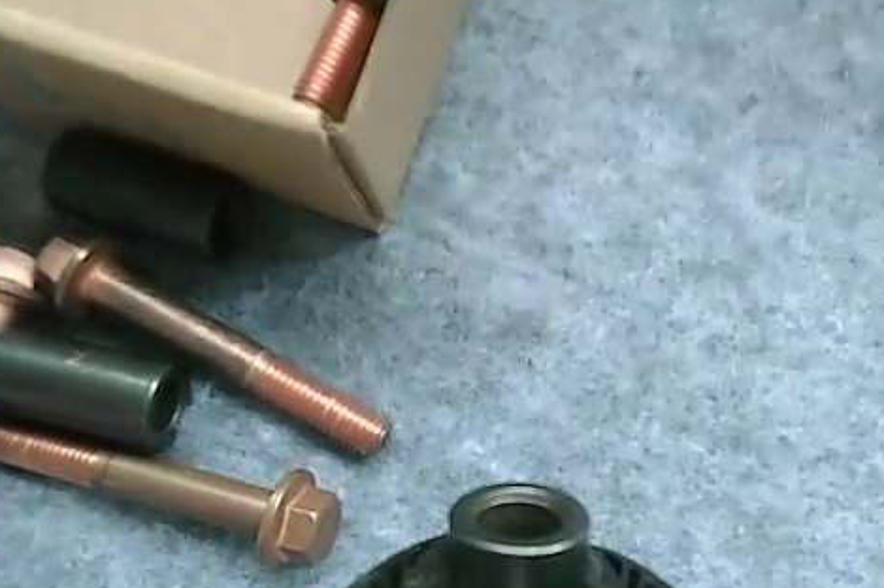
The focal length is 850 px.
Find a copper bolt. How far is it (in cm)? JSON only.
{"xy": [83, 276], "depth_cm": 16.7}
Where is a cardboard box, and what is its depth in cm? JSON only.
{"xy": [70, 59], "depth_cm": 13.1}
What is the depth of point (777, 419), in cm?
17.9
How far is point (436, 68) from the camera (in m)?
0.18
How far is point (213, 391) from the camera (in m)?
0.18
